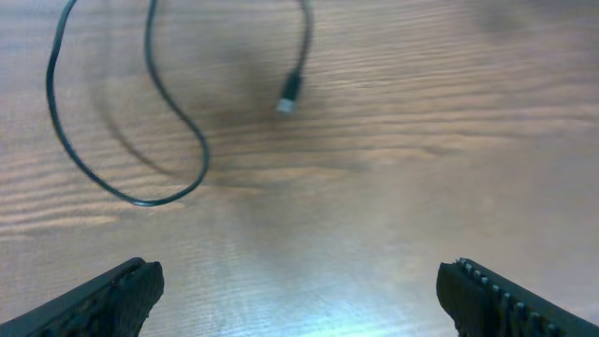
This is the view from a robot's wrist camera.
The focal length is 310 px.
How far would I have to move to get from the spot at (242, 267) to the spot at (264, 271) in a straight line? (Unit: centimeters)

2.0

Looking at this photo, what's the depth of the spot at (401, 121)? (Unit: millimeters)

314

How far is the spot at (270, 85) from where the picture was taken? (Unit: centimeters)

31.3

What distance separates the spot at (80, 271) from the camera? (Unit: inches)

10.4

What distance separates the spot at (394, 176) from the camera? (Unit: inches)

11.9

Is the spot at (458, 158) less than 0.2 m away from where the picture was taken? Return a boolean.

False

